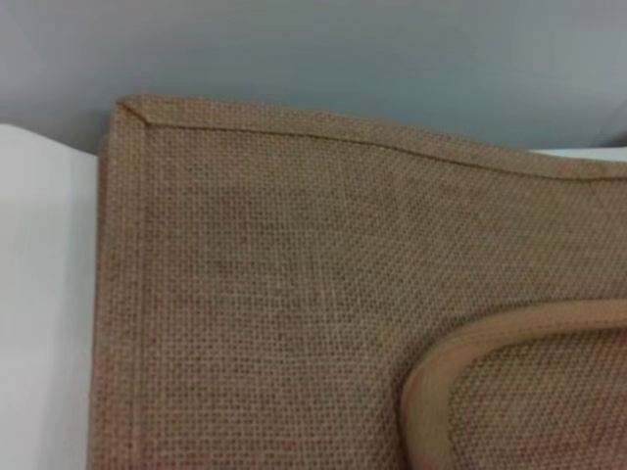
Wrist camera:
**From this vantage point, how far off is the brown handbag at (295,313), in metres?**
0.213 m

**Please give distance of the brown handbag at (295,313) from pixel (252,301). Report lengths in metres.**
0.016 m

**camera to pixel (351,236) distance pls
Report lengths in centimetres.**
23.2 cm

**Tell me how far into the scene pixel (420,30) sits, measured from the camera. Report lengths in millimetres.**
257 mm

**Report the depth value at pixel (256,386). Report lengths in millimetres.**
198 mm

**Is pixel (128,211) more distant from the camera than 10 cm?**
yes

